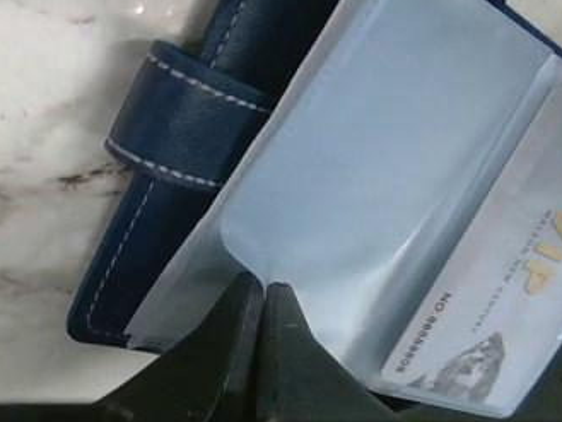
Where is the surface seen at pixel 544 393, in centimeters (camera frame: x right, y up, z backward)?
(9.5, -6.6, -23.9)

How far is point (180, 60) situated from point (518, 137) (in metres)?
0.08

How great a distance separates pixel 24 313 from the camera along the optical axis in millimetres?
137

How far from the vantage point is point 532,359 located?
0.639ft

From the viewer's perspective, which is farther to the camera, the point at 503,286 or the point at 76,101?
the point at 503,286

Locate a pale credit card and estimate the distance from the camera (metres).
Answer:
(515, 282), 0.177 metres

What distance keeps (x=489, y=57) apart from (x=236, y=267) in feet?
0.22

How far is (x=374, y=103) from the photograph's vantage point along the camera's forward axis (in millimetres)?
130

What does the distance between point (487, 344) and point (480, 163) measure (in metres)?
0.06

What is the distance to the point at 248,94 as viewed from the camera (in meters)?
0.12

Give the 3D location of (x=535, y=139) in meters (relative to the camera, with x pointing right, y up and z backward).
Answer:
(0.060, 0.017, -0.156)

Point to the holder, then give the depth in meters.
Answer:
[200, 52], 0.123 meters

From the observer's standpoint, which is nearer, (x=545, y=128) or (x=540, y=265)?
(x=545, y=128)

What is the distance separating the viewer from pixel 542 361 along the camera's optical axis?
0.20 meters

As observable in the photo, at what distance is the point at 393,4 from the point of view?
11.8 centimetres

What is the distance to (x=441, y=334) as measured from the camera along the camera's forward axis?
6.82 inches

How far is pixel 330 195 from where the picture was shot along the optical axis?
0.14 metres

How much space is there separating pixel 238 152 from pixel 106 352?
0.06 m

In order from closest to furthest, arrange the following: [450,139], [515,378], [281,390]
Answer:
[281,390], [450,139], [515,378]
